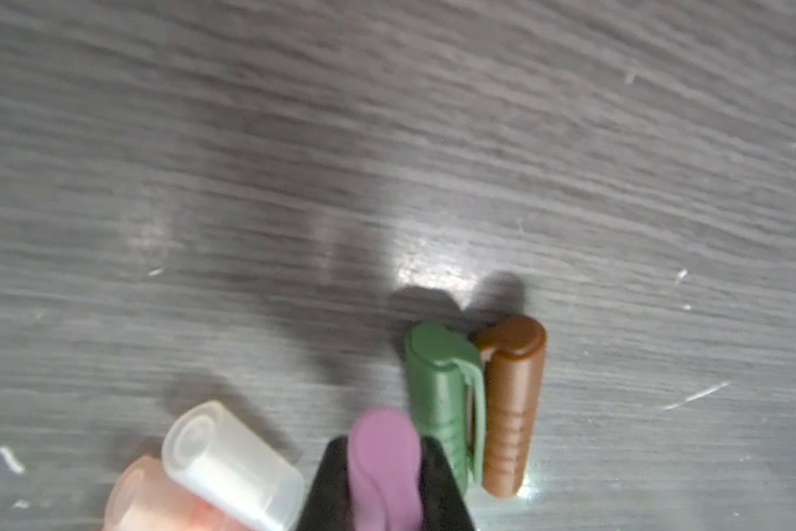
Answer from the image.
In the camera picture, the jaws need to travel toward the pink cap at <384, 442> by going up.
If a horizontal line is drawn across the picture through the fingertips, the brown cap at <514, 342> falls above it.
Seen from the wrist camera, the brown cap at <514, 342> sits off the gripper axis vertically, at 0.022 m up.
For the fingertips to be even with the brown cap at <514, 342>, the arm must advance 0.012 m.
